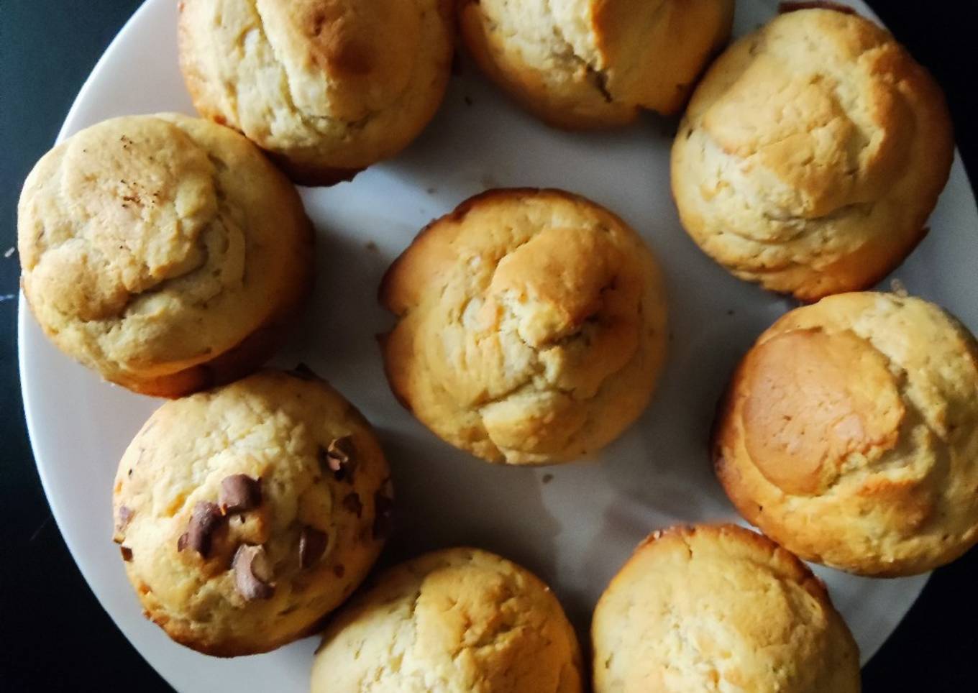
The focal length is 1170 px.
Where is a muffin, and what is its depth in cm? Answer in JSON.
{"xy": [162, 251], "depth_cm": 26.3}
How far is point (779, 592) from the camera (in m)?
0.285
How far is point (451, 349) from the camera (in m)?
0.281
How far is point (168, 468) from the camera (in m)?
0.275
